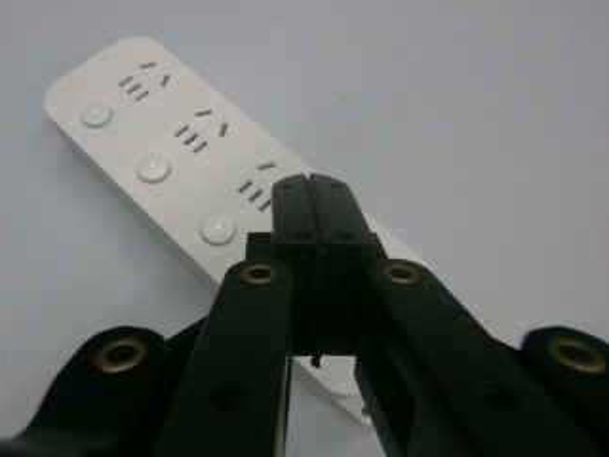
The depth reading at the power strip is 19 cm.
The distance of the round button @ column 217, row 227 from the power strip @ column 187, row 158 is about 4 cm.
